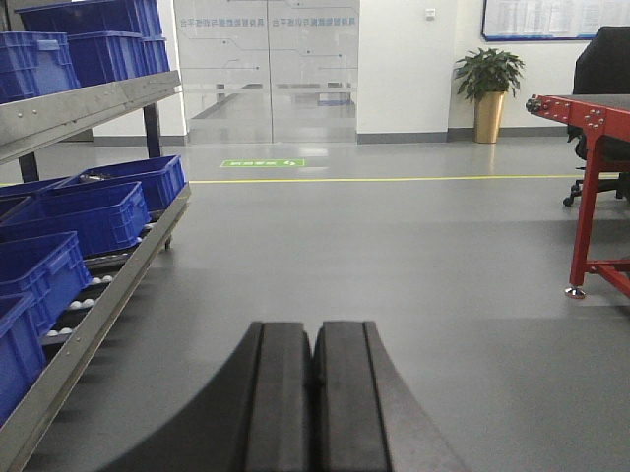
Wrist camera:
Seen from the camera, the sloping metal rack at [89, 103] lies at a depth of 1.28 m.
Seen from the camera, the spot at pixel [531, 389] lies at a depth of 1.49 m.
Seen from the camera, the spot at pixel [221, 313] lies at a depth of 1.93 m.
